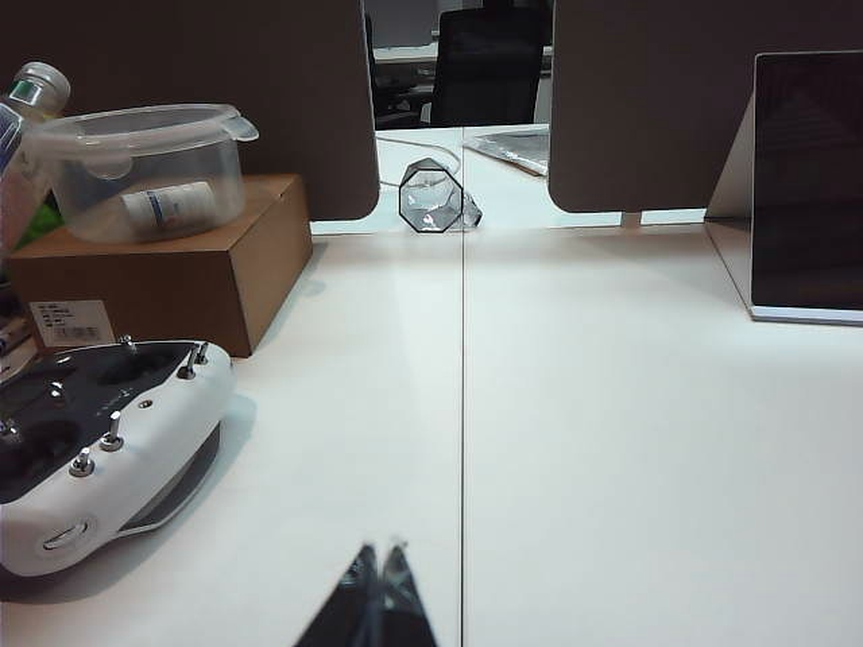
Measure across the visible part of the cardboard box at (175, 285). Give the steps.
True span ≈ 26.4 cm
Edges: (33, 325), (310, 249)
Span in pixels = √((310 - 33)² + (325 - 249)²) = 287 px
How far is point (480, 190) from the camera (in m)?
0.883
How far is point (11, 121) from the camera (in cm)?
43.7
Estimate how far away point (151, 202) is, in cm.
45.7
